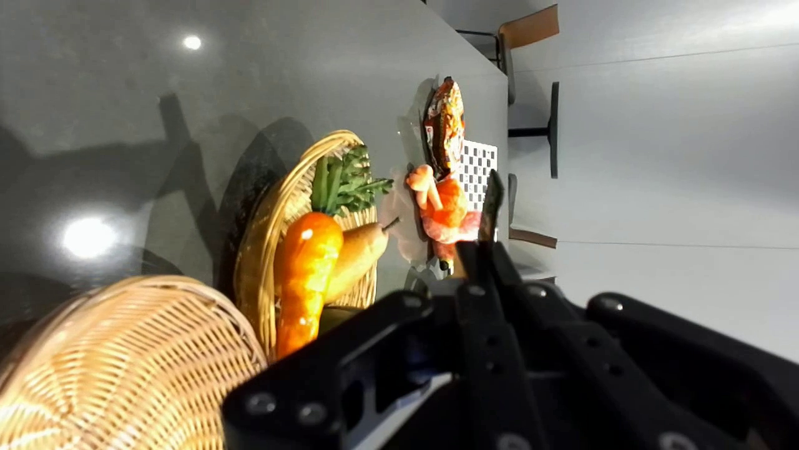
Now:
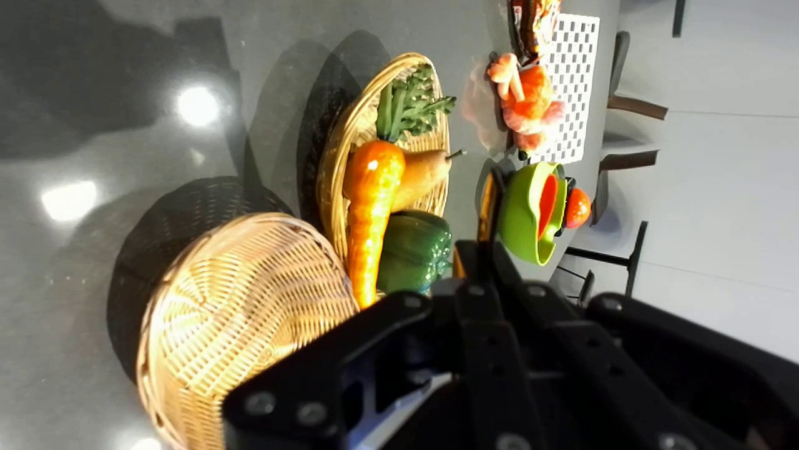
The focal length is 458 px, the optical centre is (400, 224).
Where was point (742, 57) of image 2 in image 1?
[608, 196]
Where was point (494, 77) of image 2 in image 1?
[413, 186]
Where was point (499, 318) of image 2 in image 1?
on the gripper
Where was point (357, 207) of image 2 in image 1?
[288, 281]
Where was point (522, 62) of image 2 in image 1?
[436, 177]
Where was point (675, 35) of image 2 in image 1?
[553, 176]
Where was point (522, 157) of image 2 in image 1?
[443, 267]
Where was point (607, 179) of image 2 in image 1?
hidden
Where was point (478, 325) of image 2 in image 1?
on the gripper
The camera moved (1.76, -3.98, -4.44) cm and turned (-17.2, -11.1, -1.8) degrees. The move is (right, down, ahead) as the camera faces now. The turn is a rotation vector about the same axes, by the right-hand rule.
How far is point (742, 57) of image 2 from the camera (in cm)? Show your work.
Match in image 1: (608, 196)
Lens distortion: small
Without the rotation = (608, 196) rotated by (17.2, 11.1, 1.8) degrees = (751, 47)
Shift in y = 47 - 57 = -10 px
Pixels from centre = 47 - 224 = -177 px
Depth = (focal length * move down - pixels from centre * move ahead) / shift = (458 * (-3.98) - (-177) * (-4.44)) / (-10) = (-1822.84 - 785.88) / (-10) = -2608.72 / (-10) = 260.9 cm
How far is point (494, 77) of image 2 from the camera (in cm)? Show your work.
Match in image 1: (413, 186)
Lens distortion: small
Without the rotation = (413, 186) rotated by (17.2, 11.1, 1.8) degrees = (512, 38)
Shift in y = 38 - 77 = -39 px
Pixels from centre = 38 - 224 = -186 px
Depth = (focal length * move down - pixels from centre * move ahead) / shift = (458 * (-3.98) - (-186) * (-4.44)) / (-39) = (-1822.84 - 825.84) / (-39) = -2648.68 / (-39) = 67.9 cm
